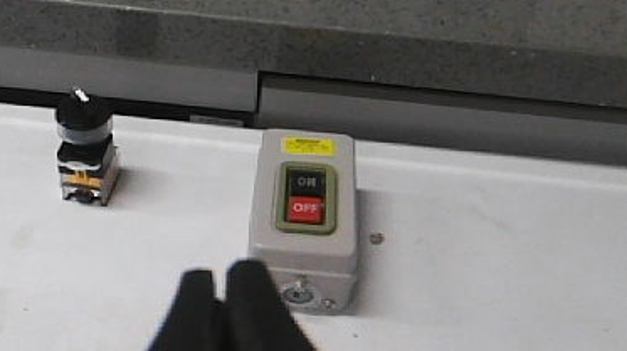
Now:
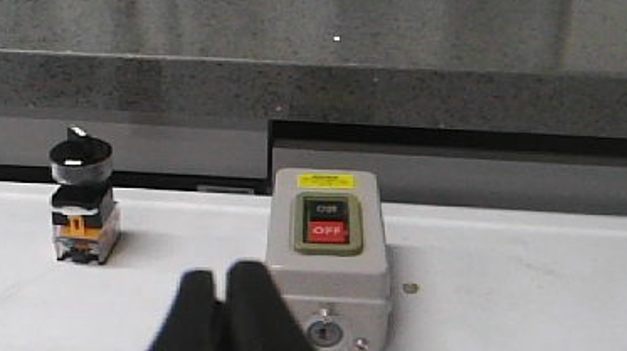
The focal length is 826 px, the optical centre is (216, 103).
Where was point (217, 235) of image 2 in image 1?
[208, 176]
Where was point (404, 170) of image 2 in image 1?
[380, 111]
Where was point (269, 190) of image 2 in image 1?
[257, 126]
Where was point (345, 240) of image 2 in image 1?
[320, 220]
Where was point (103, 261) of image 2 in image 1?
[105, 202]
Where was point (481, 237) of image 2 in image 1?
[444, 184]
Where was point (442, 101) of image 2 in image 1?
[422, 64]
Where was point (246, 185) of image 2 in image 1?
[235, 117]
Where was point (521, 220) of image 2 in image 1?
[482, 166]
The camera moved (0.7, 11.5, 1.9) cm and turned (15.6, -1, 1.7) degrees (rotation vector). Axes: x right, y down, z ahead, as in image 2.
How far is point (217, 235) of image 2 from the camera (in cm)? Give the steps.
Same point in image 1: (208, 176)
Lens distortion: small
With the camera's turn undone = (208, 176) rotated by (-15.6, 1, -1.7) degrees = (228, 414)
Disparity in y = 414 - 235 = 179 px
Pixels from centre = 414 - 103 = 311 px
Depth = (focal length * move down - pixels from centre * move ahead) / disparity = (826 * 11.5 - 311 * 1.9) / 179 = (9499 - 590.9) / 179 = 8908.1 / 179 = 49.8 cm
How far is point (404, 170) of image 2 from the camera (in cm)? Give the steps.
Same point in image 1: (380, 111)
Lens distortion: small
With the camera's turn undone = (380, 111) rotated by (-15.6, 1, -1.7) degrees = (406, 337)
Disparity in y = 337 - 170 = 167 px
Pixels from centre = 337 - 103 = 234 px
Depth = (focal length * move down - pixels from centre * move ahead) / disparity = (826 * 11.5 - 234 * 1.9) / 167 = (9499 - 444.6) / 167 = 9054.4 / 167 = 54.2 cm
